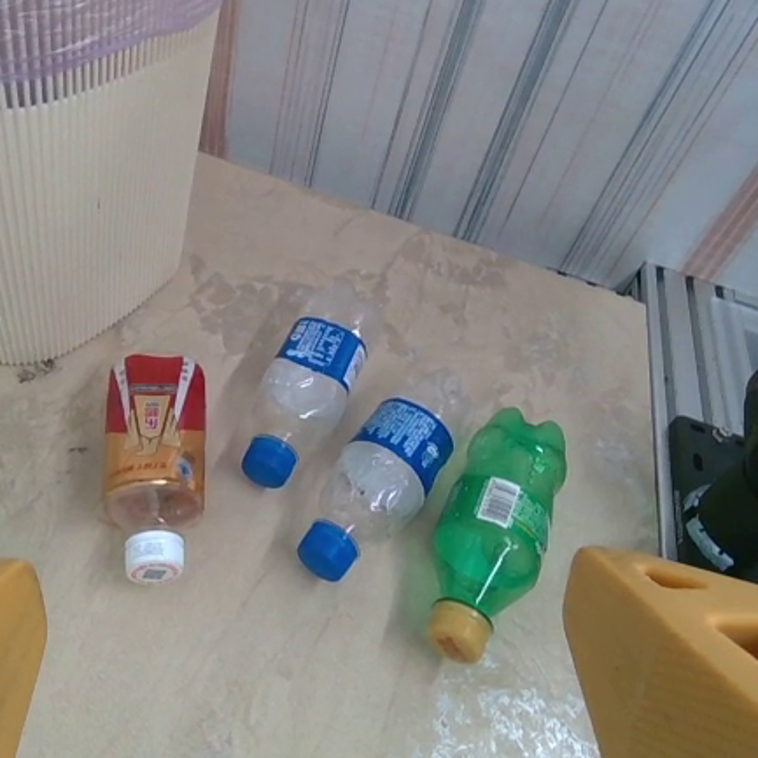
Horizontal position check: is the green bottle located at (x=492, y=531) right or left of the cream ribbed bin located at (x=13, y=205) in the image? right
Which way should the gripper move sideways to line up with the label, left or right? right
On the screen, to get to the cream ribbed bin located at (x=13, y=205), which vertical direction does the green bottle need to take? up
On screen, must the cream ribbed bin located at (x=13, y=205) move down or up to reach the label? down
